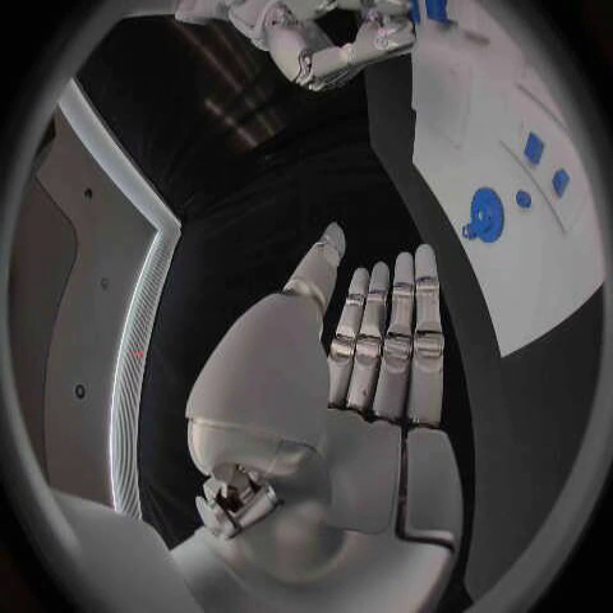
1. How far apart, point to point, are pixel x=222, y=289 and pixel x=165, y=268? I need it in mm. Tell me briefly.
I'd say 777 millimetres.
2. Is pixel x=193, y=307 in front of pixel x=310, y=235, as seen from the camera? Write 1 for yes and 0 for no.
0
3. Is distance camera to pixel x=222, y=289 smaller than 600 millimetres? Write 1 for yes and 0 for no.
0
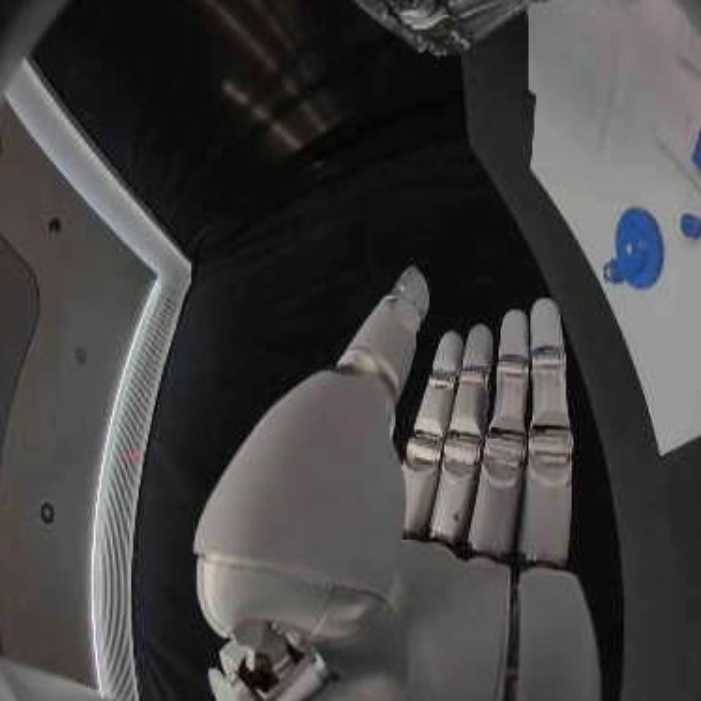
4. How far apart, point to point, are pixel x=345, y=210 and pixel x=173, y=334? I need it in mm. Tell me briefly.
I'd say 1178 millimetres.
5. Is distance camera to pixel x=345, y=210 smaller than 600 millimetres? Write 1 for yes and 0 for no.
0
